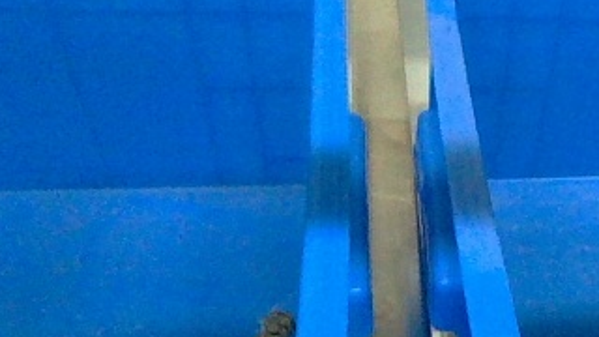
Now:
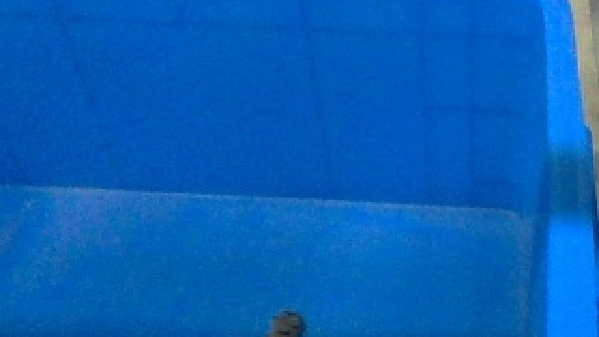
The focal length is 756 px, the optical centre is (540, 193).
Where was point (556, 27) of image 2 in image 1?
[326, 7]
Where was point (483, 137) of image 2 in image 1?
[270, 115]
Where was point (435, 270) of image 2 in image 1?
[229, 256]
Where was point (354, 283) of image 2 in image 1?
[140, 277]
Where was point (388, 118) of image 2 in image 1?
[162, 101]
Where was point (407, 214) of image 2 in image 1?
[196, 197]
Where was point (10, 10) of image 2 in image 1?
out of view
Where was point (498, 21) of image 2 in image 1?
out of view
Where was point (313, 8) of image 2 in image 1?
out of view
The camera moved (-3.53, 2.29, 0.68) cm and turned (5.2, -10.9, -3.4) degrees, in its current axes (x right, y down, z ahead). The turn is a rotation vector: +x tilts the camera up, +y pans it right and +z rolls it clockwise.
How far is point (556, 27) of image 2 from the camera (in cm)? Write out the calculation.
Match in image 1: (326, 7)
Lens distortion: small
Corrected for the turn = (326, 7) rotated by (-5.2, 10.9, 3.4) degrees = (486, 76)
Shift in x = 486 - 556 = -70 px
Pixels from centre = 486 - 540 = -54 px
Depth = (focal length * move right - pixels from centre * move ahead) / shift = (756 * (-3.53) - (-54) * 0.68) / (-70) = (-2668.68 - (-36.72)) / (-70) = -2631.96 / (-70) = 37.6 cm
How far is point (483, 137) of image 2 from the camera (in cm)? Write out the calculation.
Match in image 1: (270, 115)
Lens distortion: small
Corrected for the turn = (270, 115) rotated by (-5.2, 10.9, 3.4) degrees = (427, 175)
Shift in x = 427 - 483 = -56 px
Pixels from centre = 427 - 540 = -113 px
Depth = (focal length * move right - pixels from centre * move ahead) / shift = (756 * (-3.53) - (-113) * 0.68) / (-56) = (-2668.68 - (-76.84)) / (-56) = -2591.84 / (-56) = 46.3 cm
